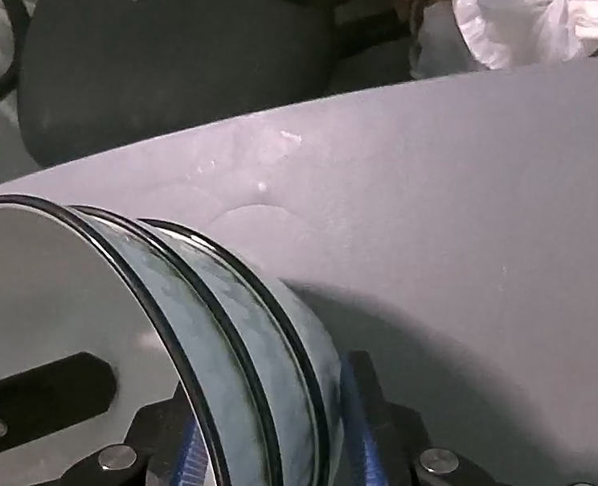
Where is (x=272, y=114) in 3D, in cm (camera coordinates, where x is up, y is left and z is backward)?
(4.6, 0.9, -17.4)

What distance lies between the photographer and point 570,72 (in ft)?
0.44

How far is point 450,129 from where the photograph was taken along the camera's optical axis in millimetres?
148

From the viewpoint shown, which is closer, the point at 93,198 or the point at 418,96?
the point at 418,96

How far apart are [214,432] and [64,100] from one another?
58.5 centimetres

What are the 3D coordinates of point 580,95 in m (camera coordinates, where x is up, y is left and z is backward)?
(0.046, -0.088, -0.131)

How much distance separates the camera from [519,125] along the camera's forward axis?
13.9 cm

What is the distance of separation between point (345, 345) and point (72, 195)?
14.5 cm

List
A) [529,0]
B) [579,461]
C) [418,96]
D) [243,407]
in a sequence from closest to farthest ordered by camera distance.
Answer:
[243,407], [579,461], [418,96], [529,0]

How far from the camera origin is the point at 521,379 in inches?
5.27

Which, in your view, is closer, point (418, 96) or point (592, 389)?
point (592, 389)

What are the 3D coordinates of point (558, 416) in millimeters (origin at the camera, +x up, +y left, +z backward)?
(-51, -78, -128)

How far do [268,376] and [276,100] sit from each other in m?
0.38

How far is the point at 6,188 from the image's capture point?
0.796 ft

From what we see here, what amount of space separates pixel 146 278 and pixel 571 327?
11.8 cm

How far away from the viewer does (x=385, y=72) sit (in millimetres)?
733

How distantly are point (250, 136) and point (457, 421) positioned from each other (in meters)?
0.12

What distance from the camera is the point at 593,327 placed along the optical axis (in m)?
0.13

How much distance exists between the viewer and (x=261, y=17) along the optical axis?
0.44m

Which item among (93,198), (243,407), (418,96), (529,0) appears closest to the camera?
(243,407)

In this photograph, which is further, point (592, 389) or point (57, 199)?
point (57, 199)

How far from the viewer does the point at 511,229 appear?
0.14m

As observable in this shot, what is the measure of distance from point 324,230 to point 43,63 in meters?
0.59
